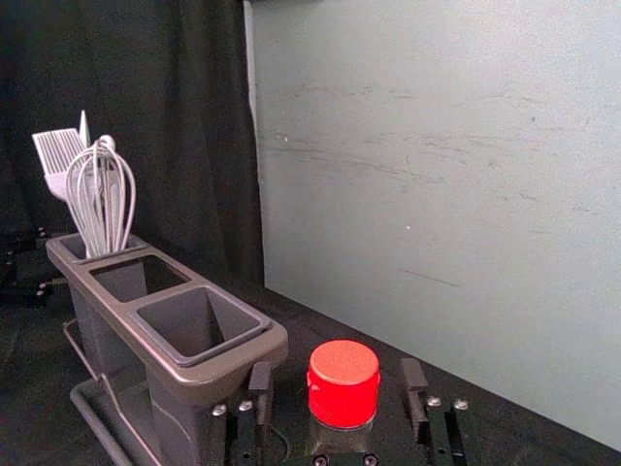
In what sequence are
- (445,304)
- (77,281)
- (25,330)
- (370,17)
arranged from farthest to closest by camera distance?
(445,304)
(370,17)
(25,330)
(77,281)

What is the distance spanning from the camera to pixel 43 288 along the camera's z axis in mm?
369

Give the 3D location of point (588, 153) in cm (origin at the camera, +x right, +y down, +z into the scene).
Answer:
(37.8, -10.9, 51.4)

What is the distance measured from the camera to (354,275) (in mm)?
846

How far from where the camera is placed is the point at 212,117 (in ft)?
2.886

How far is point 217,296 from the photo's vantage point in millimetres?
226

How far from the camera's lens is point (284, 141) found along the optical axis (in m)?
0.877

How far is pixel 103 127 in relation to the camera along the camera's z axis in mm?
786

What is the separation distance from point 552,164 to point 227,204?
683 mm

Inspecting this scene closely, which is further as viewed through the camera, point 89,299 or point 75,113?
point 75,113

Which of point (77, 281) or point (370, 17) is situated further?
point (370, 17)

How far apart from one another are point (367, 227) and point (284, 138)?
28.4cm

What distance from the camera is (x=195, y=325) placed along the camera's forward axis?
9.25 inches

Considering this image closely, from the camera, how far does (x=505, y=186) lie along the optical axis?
0.594 m

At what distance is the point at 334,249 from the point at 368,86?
35.2 cm

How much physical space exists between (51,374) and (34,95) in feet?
1.869

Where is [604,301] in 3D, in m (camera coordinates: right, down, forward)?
(0.426, 0.098, 0.548)

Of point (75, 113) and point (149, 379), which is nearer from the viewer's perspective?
point (149, 379)

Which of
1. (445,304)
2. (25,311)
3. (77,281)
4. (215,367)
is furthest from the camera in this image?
(445,304)

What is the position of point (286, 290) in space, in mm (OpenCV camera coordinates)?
(-61, 150, 1014)

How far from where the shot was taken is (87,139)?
0.300 m

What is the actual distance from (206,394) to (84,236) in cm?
18.3

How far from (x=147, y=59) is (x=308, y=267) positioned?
57.2 centimetres
